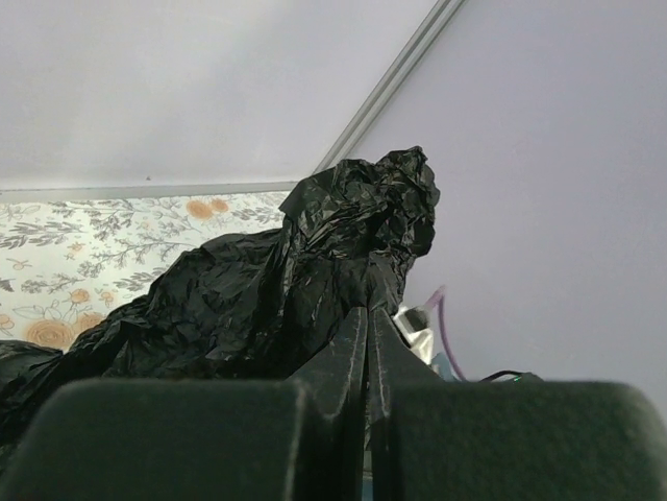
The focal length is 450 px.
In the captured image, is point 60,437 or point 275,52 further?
point 275,52

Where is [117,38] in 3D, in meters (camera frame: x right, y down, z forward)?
(-0.226, -0.224, 0.495)

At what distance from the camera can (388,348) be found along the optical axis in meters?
0.102

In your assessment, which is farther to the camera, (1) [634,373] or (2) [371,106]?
(2) [371,106]

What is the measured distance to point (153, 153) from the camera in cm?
65.9

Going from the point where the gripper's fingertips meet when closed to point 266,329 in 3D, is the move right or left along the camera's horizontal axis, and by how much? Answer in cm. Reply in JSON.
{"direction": "left", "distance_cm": 3.7}

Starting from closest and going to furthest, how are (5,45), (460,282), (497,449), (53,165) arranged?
(497,449)
(5,45)
(53,165)
(460,282)

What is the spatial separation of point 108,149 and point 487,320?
2.103ft

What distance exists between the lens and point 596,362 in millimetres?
669

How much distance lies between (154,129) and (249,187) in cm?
22.6

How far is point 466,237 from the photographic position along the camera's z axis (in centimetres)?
77.9

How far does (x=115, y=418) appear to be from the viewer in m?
0.034

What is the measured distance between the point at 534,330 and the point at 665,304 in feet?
0.649

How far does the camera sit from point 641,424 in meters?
0.030

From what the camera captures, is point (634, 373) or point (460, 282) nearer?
point (634, 373)

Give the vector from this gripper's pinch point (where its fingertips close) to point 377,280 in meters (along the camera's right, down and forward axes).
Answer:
(0.004, -0.009, 0.016)

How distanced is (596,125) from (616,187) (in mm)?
95

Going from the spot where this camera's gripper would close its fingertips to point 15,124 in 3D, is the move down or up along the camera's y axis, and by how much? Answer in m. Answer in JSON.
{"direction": "up", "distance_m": 0.155}

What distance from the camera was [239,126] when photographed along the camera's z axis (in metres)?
0.712

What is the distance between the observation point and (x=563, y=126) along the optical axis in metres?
0.653

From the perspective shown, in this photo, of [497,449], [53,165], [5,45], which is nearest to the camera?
[497,449]

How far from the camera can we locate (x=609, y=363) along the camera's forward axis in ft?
2.156

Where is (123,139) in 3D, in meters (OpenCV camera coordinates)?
(-0.270, -0.144, 0.608)

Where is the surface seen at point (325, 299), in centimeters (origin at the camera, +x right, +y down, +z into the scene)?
(-0.2, 1.8, 16.7)

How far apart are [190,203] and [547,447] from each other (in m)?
0.732

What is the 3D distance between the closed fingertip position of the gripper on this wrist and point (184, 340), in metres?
0.091

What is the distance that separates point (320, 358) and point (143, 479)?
0.221ft
